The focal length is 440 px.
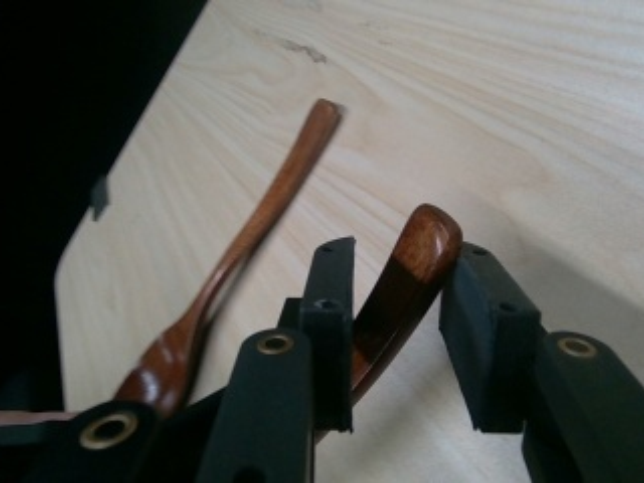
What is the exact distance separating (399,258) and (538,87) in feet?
0.249

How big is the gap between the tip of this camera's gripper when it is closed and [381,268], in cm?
3.1

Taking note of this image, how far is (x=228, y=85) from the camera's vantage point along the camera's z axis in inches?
10.94

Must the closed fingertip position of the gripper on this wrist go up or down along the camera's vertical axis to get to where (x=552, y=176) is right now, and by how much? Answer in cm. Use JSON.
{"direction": "up", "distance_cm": 2.4}

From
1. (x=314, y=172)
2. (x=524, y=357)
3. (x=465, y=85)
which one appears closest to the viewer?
(x=524, y=357)

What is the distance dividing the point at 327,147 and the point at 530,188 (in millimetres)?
92

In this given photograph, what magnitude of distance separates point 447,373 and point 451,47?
113 mm

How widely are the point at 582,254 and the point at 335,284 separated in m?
0.065

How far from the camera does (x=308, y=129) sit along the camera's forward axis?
0.189 m

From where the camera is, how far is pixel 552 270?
0.105 m

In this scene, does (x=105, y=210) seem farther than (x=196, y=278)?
Yes

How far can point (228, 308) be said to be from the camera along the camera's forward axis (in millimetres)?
197

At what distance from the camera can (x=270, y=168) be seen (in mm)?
211

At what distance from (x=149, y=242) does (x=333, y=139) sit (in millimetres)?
154

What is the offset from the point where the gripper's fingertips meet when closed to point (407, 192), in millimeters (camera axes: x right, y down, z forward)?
(12, -23, 35)

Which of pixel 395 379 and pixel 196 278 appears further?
pixel 196 278

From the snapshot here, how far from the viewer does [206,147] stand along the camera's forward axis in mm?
269

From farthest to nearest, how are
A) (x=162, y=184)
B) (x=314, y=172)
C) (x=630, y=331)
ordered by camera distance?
(x=162, y=184) > (x=314, y=172) > (x=630, y=331)

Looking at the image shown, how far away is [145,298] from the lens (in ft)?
0.851

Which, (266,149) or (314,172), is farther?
(266,149)

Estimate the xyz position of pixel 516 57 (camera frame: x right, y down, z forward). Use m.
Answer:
(0.061, -0.058, 0.133)

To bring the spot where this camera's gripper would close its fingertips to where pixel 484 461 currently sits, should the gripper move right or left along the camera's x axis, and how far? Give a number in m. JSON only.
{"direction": "right", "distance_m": 0.021}

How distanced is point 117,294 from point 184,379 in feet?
0.404

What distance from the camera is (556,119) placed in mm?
117

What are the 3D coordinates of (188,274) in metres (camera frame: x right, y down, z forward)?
(-0.069, 0.017, 0.234)

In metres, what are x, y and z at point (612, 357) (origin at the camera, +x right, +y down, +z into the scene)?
(0.042, 0.017, 0.060)

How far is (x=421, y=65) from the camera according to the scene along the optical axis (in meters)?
0.162
